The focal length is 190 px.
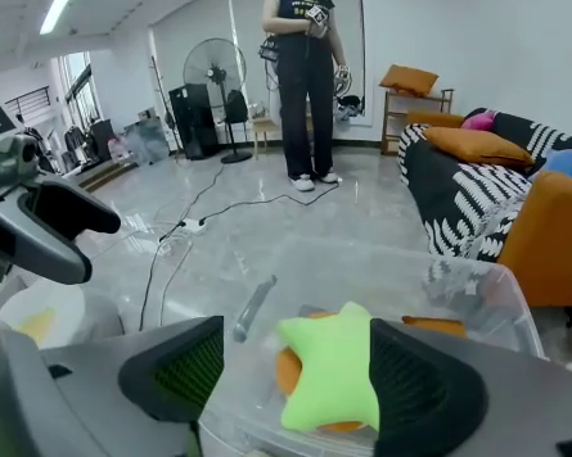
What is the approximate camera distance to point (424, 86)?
1.337 meters

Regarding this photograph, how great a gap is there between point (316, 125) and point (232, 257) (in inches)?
39.26

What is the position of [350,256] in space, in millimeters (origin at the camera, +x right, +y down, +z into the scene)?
(167, 72, 488)

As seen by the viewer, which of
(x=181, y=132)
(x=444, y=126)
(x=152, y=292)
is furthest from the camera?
(x=181, y=132)

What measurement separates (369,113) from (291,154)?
1.434m

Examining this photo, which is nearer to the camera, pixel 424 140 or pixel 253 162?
pixel 424 140

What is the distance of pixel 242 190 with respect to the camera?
151.0 centimetres

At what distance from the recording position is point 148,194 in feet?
5.815

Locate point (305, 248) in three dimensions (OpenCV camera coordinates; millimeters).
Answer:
(53, 55, 535)

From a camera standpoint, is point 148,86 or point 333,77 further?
point 148,86

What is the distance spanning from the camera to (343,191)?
4.295 ft

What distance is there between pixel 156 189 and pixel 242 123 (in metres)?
1.542

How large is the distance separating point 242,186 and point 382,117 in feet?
5.898

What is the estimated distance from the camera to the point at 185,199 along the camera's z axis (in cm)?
151.8

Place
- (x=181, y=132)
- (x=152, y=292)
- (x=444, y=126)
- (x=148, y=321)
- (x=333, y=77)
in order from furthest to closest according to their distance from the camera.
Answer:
(x=181, y=132) → (x=444, y=126) → (x=333, y=77) → (x=152, y=292) → (x=148, y=321)

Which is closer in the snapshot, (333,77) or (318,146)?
(333,77)

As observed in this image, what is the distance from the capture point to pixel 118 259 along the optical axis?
952 mm

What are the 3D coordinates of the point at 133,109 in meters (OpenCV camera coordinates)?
(-3.051, -2.329, 2.949)

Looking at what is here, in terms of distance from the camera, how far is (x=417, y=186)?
1071 millimetres

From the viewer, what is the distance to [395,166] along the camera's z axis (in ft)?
5.361

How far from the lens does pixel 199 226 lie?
3.655 feet

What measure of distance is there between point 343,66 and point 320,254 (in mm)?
1246

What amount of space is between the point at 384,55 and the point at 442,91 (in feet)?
2.425
